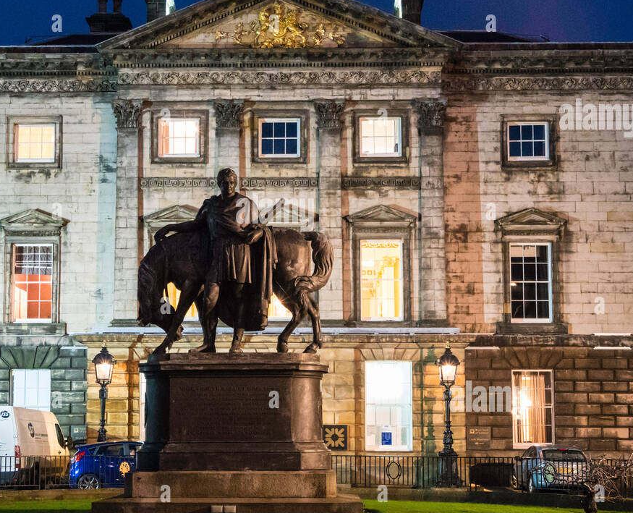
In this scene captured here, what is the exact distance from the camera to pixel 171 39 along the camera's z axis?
4148 cm

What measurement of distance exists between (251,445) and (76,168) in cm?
2648

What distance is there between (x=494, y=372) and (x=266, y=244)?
24501 millimetres

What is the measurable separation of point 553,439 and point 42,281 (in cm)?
1943

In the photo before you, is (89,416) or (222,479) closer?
(222,479)

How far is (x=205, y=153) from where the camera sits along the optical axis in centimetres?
4175

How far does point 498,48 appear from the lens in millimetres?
43206

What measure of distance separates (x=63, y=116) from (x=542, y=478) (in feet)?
71.6

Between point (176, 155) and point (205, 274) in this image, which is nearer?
point (205, 274)

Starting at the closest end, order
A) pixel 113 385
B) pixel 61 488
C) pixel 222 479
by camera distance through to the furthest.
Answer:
pixel 222 479
pixel 61 488
pixel 113 385

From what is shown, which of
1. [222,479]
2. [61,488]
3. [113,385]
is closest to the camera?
[222,479]

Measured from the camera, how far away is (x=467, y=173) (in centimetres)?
4261

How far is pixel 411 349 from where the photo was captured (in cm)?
4071

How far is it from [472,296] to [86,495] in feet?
64.9

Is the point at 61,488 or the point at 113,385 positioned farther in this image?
the point at 113,385

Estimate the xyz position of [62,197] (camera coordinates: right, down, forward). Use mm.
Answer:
(-9368, -2162, 42013)

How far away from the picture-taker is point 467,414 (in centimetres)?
4121

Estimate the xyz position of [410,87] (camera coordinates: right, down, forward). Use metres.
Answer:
(3.43, -6.18, 41.97)

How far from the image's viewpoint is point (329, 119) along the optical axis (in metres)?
41.9

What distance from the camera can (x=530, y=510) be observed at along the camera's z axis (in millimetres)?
23376

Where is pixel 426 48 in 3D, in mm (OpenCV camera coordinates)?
(3965, -7494, 41511)

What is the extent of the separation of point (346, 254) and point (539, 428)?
9419mm

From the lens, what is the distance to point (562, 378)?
41766mm
